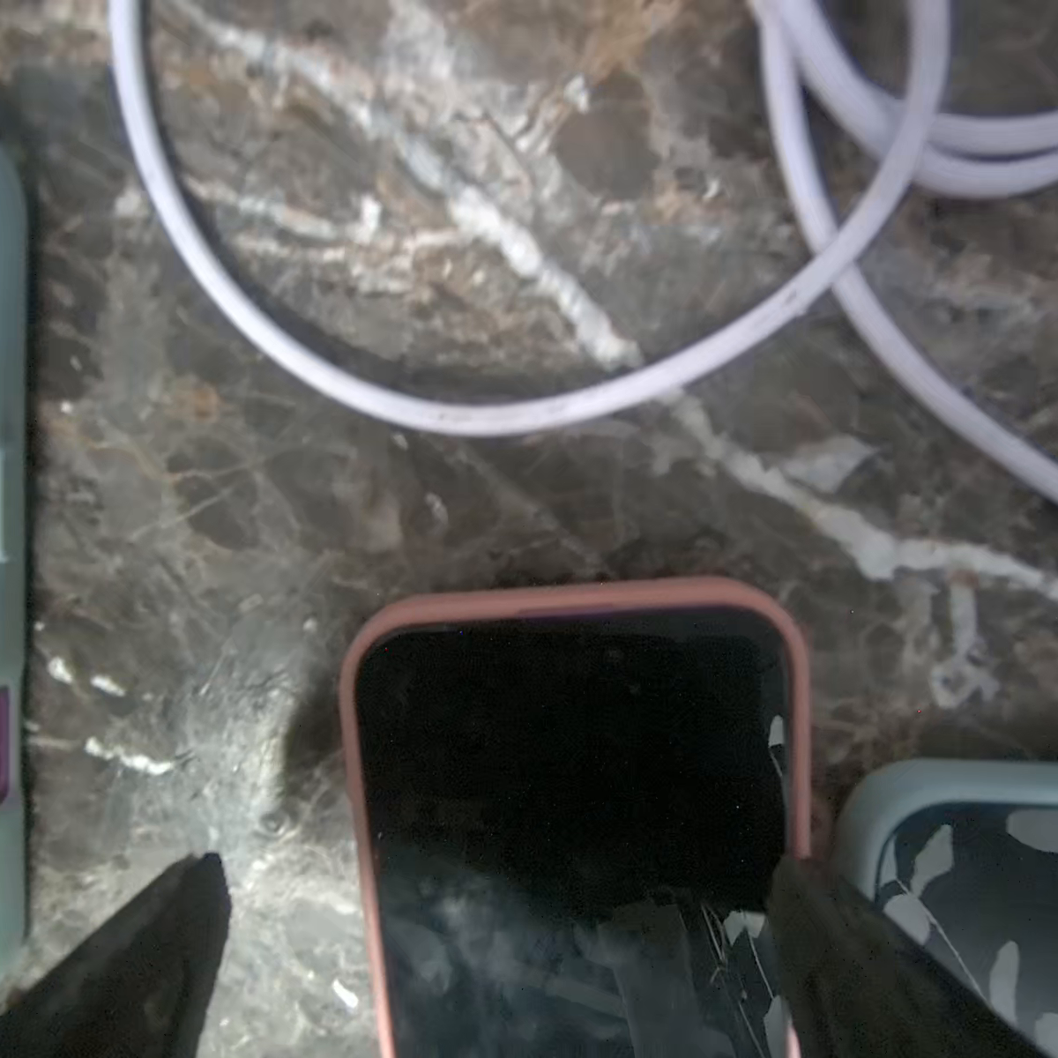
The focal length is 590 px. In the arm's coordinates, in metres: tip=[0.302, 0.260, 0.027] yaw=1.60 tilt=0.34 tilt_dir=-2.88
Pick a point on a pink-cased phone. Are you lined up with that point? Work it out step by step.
Pink-cased phone: pixel (690, 592)
Spot straight below the gripper: (497, 852)
Error right in the image ≈ 0.031 m
Error up in the image ≈ 0.043 m
Image right, in the arm's axes = (cos(yaw), sin(yaw)) = (cos(1.60), sin(1.60)) = (-0.029, 1.000)
Image up, in the arm's axes = (-sin(yaw), cos(yaw)) = (-1.000, -0.029)
Move = error right · image right + error up · image up = 0.031 · (-0.029, 1.000) + 0.043 · (-1.000, -0.029) = (-0.044, 0.030) m
New position = tip + move = (0.302, 0.260) + (-0.044, 0.030) = (0.258, 0.290) m
Distance to move = √((-0.044)² + 0.030²) = 0.053 m
Lined up (within 0.02 m)? 0.053 ≥ 0.02, so no
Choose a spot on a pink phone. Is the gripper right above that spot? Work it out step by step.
Pink phone: pixel (579, 733)
Spot straight below the gripper: (497, 852)
Error right in the image ≈ 0.014 m
Error up in the image ≈ 0.022 m
Image right, in the arm's axes = (cos(yaw), sin(yaw)) = (cos(1.60), sin(1.60)) = (-0.029, 1.000)
Image up, in the arm's axes = (-sin(yaw), cos(yaw)) = (-1.000, -0.029)
Move = error right · image right + error up · image up = 0.014 · (-0.029, 1.000) + 0.022 · (-1.000, -0.029) = (-0.022, 0.013) m
New position = tip + move = (0.302, 0.260) + (-0.022, 0.013) = (0.280, 0.273) m
Distance to move = √((-0.022)² + 0.013²) = 0.026 m
Lined up (within 0.02 m)? 0.026 ≥ 0.02, so no
